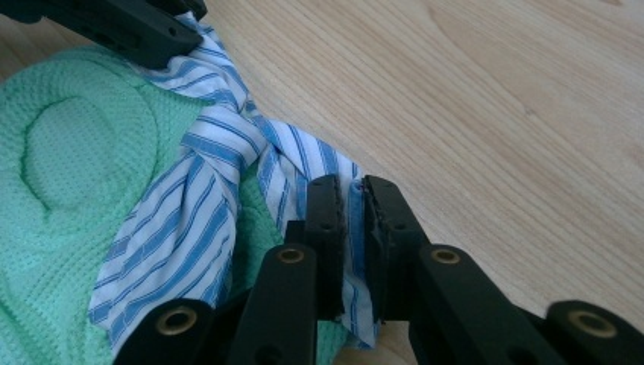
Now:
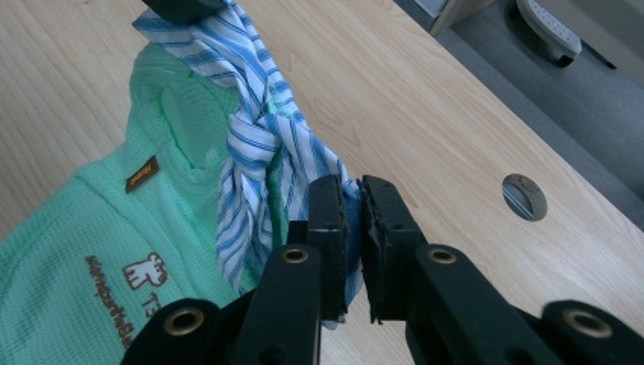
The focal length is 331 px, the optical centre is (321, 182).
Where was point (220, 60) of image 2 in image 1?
moved
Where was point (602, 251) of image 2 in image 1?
out of view
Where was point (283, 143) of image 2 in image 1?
moved
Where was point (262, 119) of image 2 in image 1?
moved
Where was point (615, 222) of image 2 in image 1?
out of view
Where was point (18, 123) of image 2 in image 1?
out of view
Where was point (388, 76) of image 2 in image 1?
out of view
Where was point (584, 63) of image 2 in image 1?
out of view
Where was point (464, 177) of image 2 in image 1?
out of view
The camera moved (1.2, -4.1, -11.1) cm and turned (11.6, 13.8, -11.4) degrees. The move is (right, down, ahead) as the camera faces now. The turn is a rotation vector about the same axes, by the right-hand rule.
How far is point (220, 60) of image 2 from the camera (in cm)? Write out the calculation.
Match in image 1: it moved, so can't triangulate
Estimated depth ≈ 10.1 cm
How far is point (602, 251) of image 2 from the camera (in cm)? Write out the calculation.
Match in image 1: out of view, so can't triangulate
Estimated depth ≈ 30.6 cm
